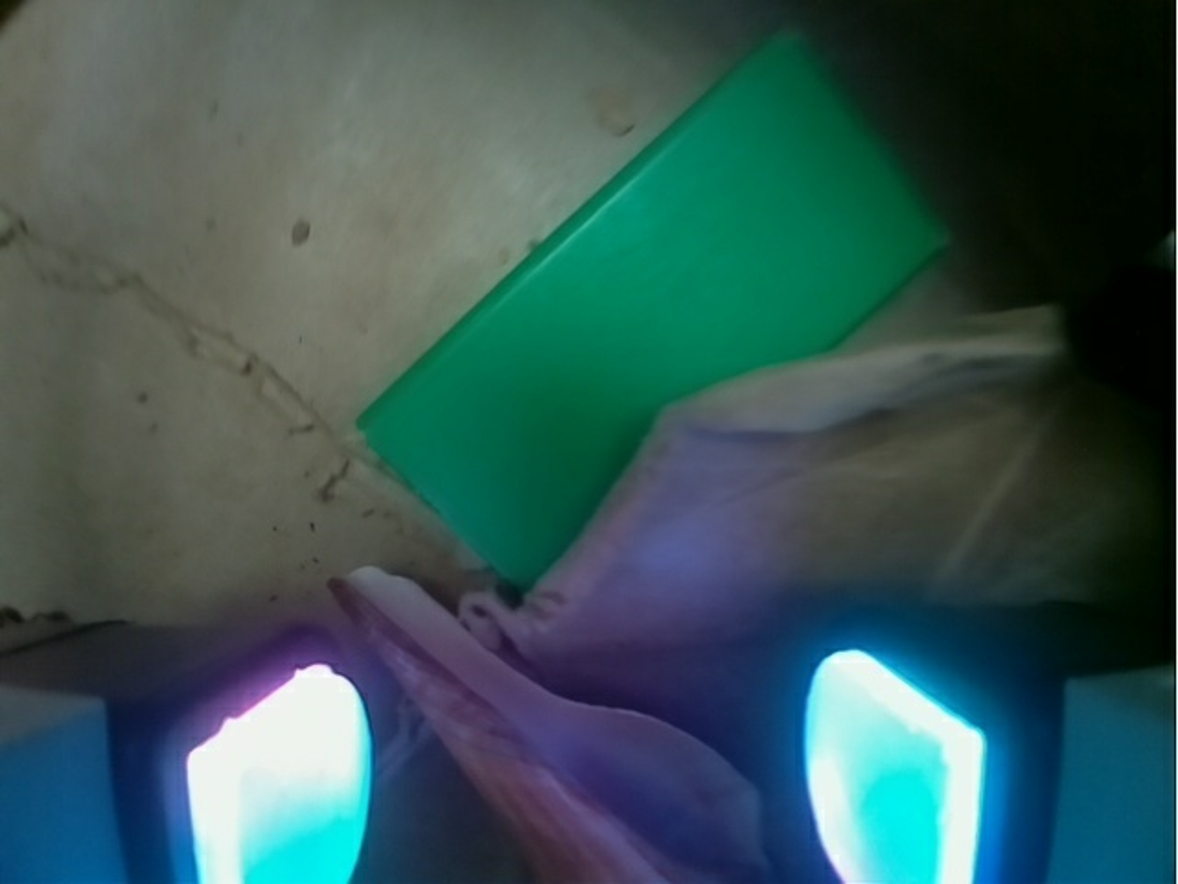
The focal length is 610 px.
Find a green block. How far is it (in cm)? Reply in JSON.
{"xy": [663, 297], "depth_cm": 6.3}
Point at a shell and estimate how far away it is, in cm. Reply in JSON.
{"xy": [617, 746], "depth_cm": 7.2}
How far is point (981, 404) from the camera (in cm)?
7.4
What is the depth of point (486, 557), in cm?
6.7
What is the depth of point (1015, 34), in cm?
6.9
